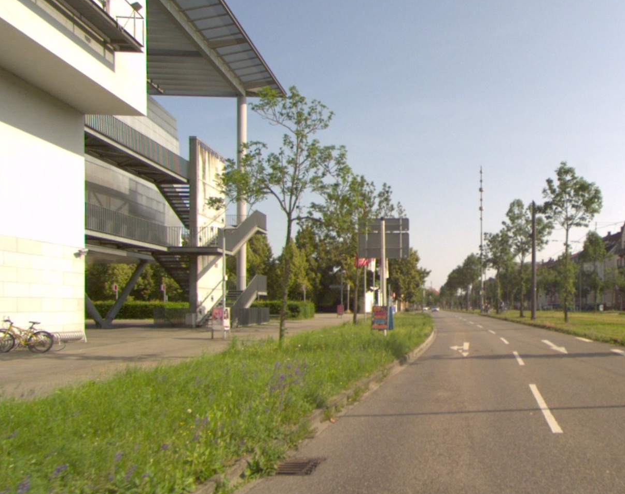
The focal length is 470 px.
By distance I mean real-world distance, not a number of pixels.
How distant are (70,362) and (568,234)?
72.3ft

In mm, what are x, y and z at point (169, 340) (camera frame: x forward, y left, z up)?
(21246, 5221, -3827)

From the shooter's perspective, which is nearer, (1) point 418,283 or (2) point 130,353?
(2) point 130,353

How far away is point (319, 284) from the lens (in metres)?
69.9

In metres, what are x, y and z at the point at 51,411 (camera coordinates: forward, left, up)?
(6.77, 2.96, -2.04)

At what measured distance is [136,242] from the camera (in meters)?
25.2

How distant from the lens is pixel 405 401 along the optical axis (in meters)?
7.74

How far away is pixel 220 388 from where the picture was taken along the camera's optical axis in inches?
283

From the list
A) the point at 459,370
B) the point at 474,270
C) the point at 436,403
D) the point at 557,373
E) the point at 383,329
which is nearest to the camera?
the point at 436,403

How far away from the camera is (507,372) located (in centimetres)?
976

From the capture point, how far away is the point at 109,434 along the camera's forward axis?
5.93m

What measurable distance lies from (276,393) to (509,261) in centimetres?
4493

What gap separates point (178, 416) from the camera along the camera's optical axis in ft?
21.0

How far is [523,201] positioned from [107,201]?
27.5 m

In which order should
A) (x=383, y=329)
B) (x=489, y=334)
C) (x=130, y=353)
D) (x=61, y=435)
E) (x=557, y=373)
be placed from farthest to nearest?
(x=489, y=334)
(x=383, y=329)
(x=130, y=353)
(x=557, y=373)
(x=61, y=435)

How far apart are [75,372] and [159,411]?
7.11 meters

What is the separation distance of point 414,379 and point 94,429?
5945 millimetres

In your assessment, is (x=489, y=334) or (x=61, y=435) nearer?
(x=61, y=435)

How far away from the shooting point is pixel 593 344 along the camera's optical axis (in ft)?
46.6

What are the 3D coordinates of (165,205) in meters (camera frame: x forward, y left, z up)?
(34.49, 8.27, 2.34)

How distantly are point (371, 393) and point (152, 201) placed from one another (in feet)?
87.6

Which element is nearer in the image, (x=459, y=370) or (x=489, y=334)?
(x=459, y=370)

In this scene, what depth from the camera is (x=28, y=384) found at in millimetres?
11115
